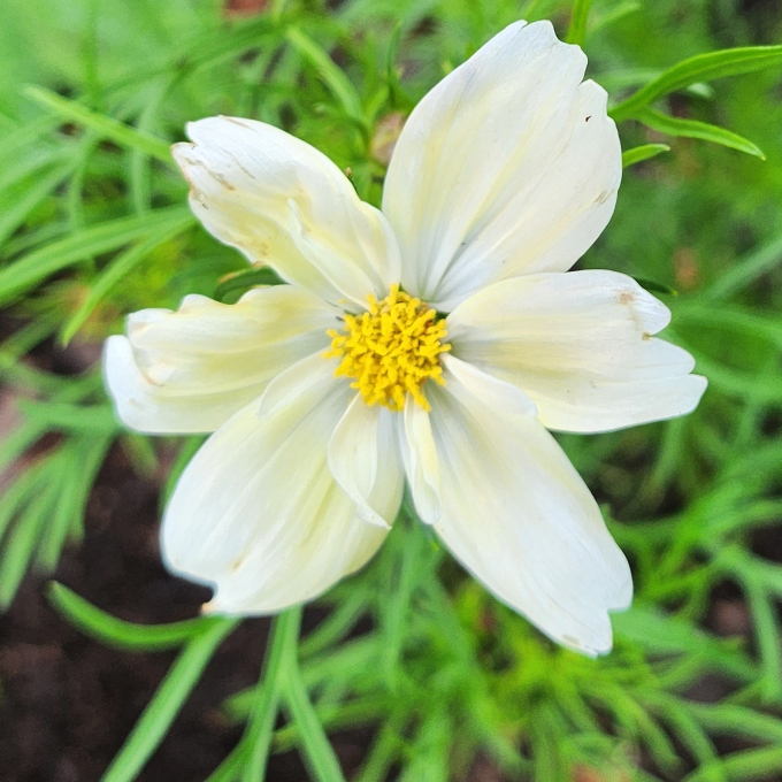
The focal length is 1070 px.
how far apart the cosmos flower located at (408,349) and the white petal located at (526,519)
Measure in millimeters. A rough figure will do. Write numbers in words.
Twenty-one millimetres.
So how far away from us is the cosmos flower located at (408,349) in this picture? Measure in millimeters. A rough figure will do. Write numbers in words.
One hundred twelve millimetres.
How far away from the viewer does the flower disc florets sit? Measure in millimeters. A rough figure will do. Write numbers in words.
One hundred twelve millimetres.
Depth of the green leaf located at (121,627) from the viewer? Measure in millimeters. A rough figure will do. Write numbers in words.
One hundred twenty-three millimetres.
